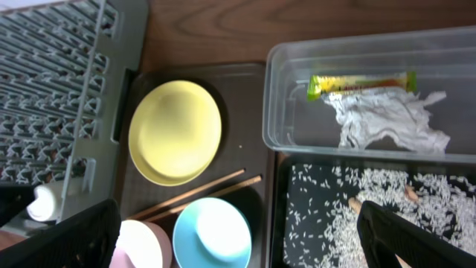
### Please compare the light blue bowl and the grey dish rack and say which is nearer to the camera.
the light blue bowl

### Grasp planning: width of the yellow plate?
0.184 meters

### From the camera, how far is the yellow plate?
0.441 meters

